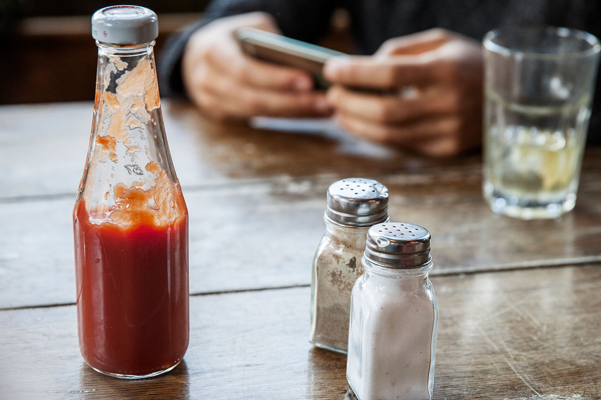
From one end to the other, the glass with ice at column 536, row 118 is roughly 146 mm.
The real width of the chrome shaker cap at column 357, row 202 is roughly 33 mm.
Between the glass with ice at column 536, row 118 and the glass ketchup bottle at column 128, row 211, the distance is 405 mm.
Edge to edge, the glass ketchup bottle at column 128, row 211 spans 59 mm.
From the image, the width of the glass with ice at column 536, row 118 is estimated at 78 mm.
